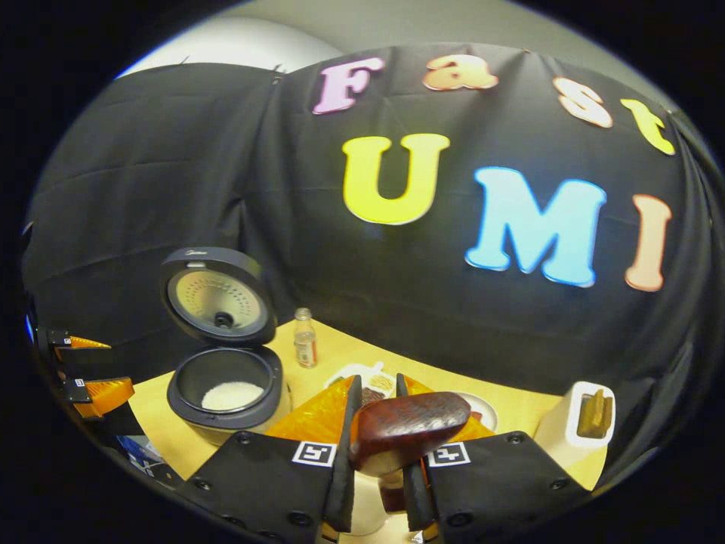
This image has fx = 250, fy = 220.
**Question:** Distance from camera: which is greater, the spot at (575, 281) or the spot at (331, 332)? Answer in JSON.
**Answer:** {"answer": "spot at (331, 332)"}

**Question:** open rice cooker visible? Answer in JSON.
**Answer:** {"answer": true}

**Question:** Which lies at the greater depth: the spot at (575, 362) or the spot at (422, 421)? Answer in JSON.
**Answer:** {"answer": "spot at (575, 362)"}

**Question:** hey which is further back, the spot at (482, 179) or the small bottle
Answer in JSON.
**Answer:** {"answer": "small bottle"}

